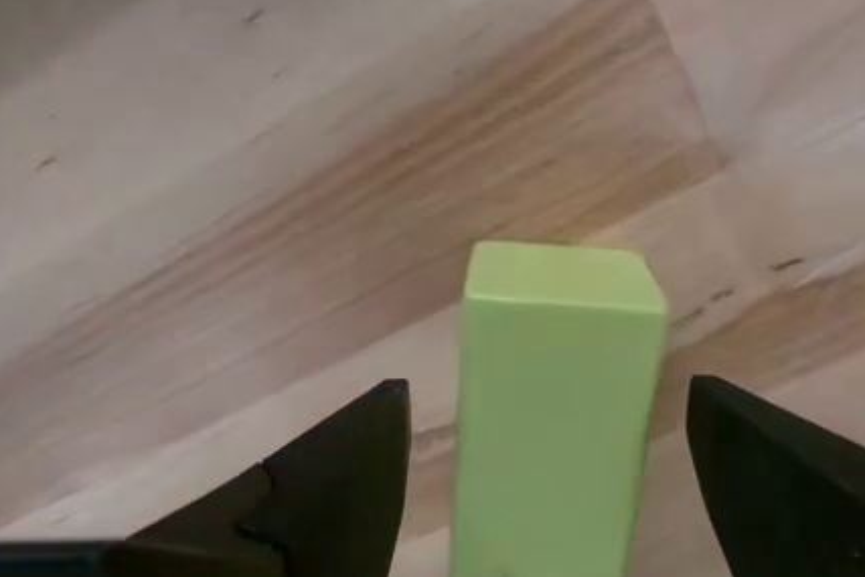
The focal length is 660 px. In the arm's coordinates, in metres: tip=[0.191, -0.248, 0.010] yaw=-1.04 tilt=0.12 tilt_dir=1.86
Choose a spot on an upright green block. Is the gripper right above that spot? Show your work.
Upright green block: at (558, 434)
Spot straight below the gripper: (558, 403)
Error right in the picture ≈ 0.000 m
Error up in the picture ≈ 0.000 m
Picture right, in the arm's axes = (cos(yaw), sin(yaw)) = (cos(-1.04), sin(-1.04)) = (0.506, -0.862)
Picture up, in the arm's axes = (-sin(yaw), cos(yaw)) = (0.862, 0.506)
Move = error right × picture right + error up × picture up = 0.000 × (0.506, -0.862) + 0.000 × (0.862, 0.506) = (0.000, 0.000) m
Target = tip + move = (0.191, -0.248) + (0.000, 0.000) = (0.191, -0.248) m
Length of the move = √(0.000² + 0.000²) = 0.000 m
Lined up (within 0.02 m)? 0.000 < 0.02, so yes
